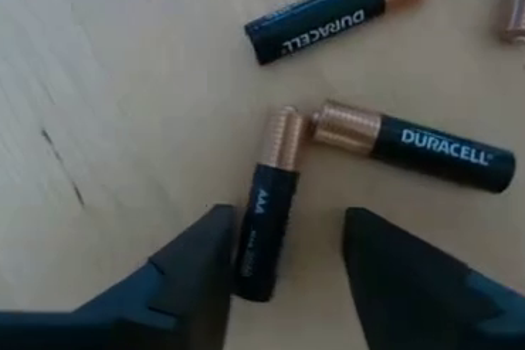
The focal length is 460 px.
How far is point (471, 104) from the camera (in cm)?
9.9
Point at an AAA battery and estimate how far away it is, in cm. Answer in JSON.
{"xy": [258, 223], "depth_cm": 9.8}
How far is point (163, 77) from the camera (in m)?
0.104
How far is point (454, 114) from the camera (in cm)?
9.9
